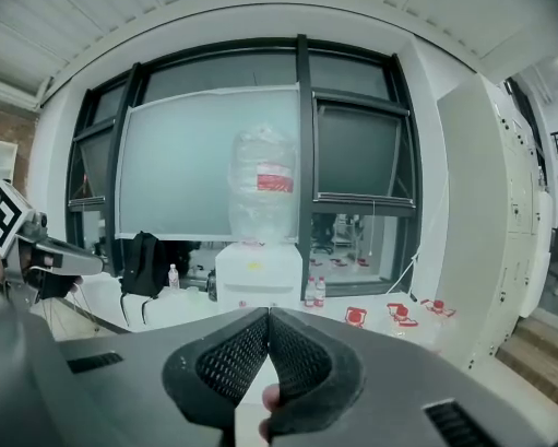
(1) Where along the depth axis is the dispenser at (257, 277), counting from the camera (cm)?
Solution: 54.2 cm
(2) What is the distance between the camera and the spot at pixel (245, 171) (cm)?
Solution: 56.1 cm
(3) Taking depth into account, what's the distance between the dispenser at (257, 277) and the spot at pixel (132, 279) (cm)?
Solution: 112.1 cm
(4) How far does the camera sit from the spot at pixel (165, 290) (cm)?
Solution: 106.2 cm
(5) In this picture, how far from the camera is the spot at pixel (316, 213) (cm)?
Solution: 114.9 cm
